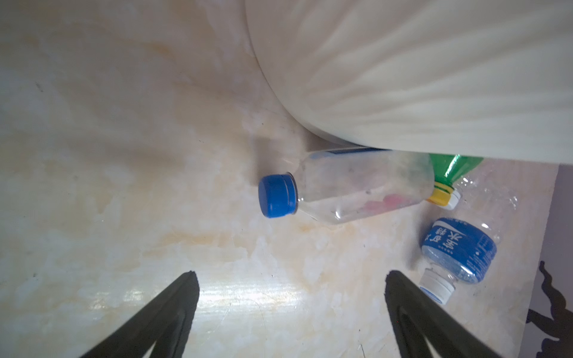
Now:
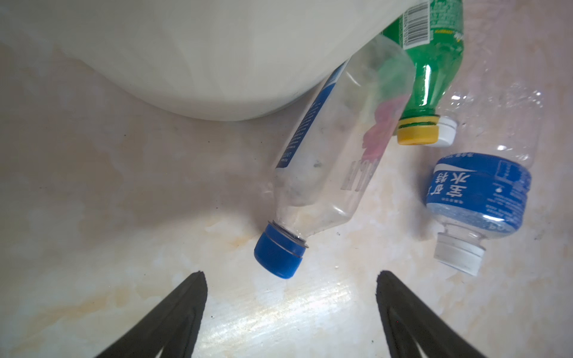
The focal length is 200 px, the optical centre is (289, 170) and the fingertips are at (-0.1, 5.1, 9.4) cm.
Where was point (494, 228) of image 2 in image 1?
[461, 277]
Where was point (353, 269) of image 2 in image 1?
[364, 275]
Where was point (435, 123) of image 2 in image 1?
[450, 193]
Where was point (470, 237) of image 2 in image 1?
[448, 278]
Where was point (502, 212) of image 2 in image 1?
[475, 268]
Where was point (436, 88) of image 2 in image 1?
[459, 171]
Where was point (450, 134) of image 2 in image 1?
[455, 203]
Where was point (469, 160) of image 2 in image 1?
[464, 227]
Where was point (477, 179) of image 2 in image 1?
[466, 241]
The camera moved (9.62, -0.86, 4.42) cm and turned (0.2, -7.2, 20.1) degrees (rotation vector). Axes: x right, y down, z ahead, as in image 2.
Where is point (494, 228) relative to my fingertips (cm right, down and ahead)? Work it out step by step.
In image 1: (461, 277)
Lens distortion: small, but non-square pixels can throw off triangulation
Estimated depth: about 15.8 cm
Right of the camera: about 16.2 cm
Down from the camera: about 4.3 cm
Offset = (right, down, depth) - fingertips = (16.2, 4.3, 15.8) - (-0.1, 5.1, 9.4) = (16.3, -0.8, 6.4) cm
Would the fingertips close on that exact spot? no
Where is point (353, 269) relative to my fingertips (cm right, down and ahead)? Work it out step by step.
In image 1: (364, 275)
Lens distortion: small
With the camera's turn undone = (364, 275) rotated by (-0.2, 7.2, -20.1) degrees = (429, 244)
Shift in x = 429 - 353 = 76 px
Pixels from centre = 429 - 289 = 140 px
Depth = (focal length * move right - pixels from centre * move ahead) / shift = (200 * 9.62 - 140 * 4.42) / 76 = (1924 - 618.8) / 76 = 1305.2 / 76 = 17.2 cm
Right of the camera: about 5.4 cm
Down from the camera: about 7.9 cm
Offset = (right, down, depth) - fingertips = (5.4, 7.9, 17.2) - (-0.1, 5.1, 9.4) = (5.5, 2.8, 7.8) cm
Would the fingertips close on that exact spot? no
